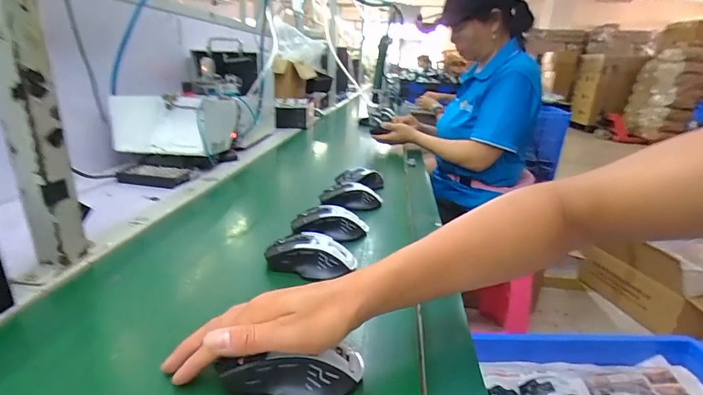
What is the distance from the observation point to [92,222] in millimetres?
629

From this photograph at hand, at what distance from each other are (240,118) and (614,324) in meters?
1.803

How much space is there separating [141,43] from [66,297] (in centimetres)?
89.2

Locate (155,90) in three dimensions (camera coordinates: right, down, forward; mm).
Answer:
(-617, -336, 1183)

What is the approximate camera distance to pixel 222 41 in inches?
46.11

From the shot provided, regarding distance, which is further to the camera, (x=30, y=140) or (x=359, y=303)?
(x=30, y=140)

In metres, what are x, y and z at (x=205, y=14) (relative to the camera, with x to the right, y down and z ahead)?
(-0.496, -0.619, 1.276)

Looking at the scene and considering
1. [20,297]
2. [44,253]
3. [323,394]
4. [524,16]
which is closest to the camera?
[323,394]

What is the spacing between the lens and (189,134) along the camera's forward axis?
97.3cm

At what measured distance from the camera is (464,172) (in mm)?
1099

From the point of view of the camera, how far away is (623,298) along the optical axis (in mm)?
1679

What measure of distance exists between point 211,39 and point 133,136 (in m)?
0.439

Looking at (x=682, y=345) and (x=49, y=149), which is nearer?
(x=49, y=149)

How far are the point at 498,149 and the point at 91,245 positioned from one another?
0.895m

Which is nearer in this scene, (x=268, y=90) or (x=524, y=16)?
(x=524, y=16)

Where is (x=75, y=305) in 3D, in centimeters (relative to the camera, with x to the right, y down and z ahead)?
(-31.4, 12.3, 42.8)

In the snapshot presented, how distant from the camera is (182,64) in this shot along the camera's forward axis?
1142mm

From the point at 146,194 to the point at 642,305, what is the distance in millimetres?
1980

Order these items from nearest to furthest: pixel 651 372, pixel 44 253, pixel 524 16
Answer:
pixel 44 253, pixel 651 372, pixel 524 16

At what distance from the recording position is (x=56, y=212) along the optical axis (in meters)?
0.435

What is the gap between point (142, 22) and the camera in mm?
1018

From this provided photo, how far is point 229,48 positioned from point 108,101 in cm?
44.5

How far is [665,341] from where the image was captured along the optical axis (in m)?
0.876
